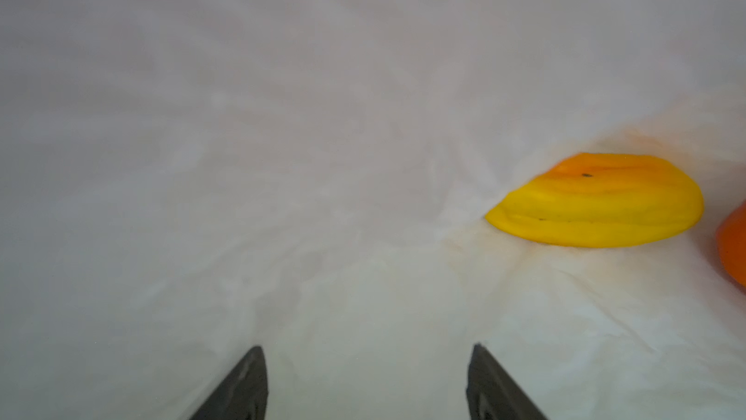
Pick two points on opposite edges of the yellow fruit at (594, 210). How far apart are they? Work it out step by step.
Actual size ≈ 5.7 cm
Edges: (593, 247), (597, 154)
Size in pixels = √((597 − 593)² + (247 − 154)²) = 93 px
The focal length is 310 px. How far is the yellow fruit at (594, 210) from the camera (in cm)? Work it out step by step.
Depth = focal length × actual size ÷ size in pixels = 310 × 5.7 ÷ 93 = 19.0 cm
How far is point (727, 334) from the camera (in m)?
0.166
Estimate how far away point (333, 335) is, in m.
0.188
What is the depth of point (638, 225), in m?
0.182
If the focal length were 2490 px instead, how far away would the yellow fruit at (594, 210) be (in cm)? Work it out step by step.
Depth = focal length × actual size ÷ size in pixels = 2490 × 5.7 ÷ 93 = 152.6 cm
